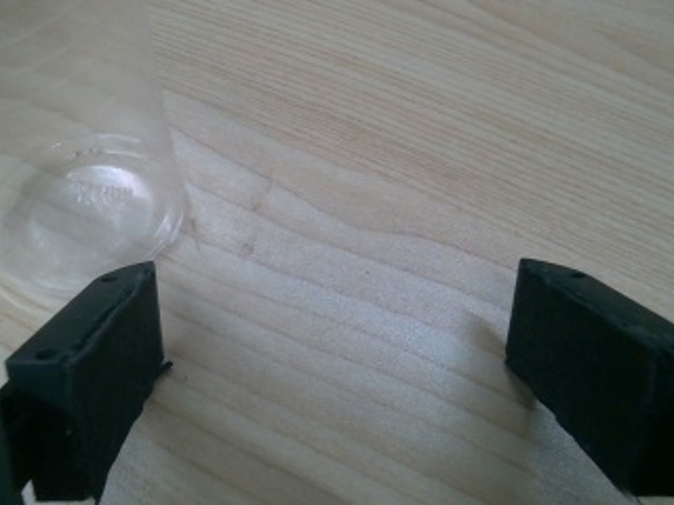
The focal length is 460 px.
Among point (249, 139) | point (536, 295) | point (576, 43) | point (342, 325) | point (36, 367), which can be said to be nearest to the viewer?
point (36, 367)

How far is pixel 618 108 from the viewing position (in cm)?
14.9

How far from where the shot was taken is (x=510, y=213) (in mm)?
127

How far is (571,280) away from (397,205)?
0.053m

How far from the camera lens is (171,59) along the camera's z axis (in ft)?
0.481

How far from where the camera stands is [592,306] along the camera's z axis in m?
0.072

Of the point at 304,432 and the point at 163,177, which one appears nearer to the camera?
the point at 304,432

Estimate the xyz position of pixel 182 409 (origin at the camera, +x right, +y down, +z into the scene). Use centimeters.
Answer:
(-3.3, 3.3, 9.4)

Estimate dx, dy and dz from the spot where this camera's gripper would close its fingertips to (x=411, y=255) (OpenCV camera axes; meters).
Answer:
(0.020, -0.006, 0.005)

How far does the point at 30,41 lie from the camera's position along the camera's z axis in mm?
147

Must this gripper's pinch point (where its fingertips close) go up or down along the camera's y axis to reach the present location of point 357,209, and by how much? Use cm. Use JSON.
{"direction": "up", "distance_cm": 1.8}

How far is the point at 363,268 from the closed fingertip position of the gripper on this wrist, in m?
0.009

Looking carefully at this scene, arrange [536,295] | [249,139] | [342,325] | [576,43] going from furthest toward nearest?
[576,43]
[249,139]
[342,325]
[536,295]

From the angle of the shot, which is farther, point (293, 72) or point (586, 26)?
point (586, 26)

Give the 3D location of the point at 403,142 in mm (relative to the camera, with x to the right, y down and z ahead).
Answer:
(19, -32, 136)

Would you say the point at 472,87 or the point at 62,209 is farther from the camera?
the point at 472,87

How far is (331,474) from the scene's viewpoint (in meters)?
0.092

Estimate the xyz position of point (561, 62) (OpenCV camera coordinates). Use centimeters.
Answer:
(7.4, -6.3, 15.8)

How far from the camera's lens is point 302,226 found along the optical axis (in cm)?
11.9

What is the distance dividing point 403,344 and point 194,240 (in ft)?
0.188

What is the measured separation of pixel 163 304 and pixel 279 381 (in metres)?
0.033

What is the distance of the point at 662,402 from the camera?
0.062m

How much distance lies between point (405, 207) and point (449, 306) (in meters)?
0.029

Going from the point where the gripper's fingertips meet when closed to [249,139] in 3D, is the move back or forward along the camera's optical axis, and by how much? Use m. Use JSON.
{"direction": "forward", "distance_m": 0.020}

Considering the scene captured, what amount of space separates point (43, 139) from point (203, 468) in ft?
0.340

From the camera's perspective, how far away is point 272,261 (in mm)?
113

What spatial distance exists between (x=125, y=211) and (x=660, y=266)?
138 millimetres
